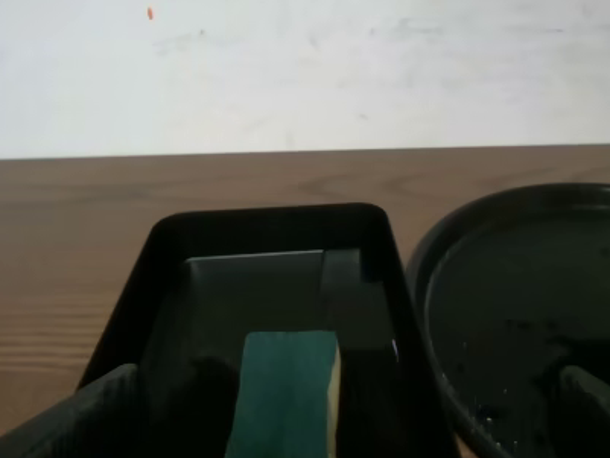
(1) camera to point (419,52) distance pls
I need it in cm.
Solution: Approximately 55.1 cm.
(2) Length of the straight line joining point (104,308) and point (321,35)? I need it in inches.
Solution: Just about 14.2 in.
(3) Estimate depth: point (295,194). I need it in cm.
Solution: Maybe 52.4 cm.
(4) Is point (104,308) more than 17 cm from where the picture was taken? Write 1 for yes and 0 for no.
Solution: 1
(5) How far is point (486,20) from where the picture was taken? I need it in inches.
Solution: The camera is 20.8 in from point (486,20).
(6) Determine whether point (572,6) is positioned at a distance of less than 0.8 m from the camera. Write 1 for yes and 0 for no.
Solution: 1
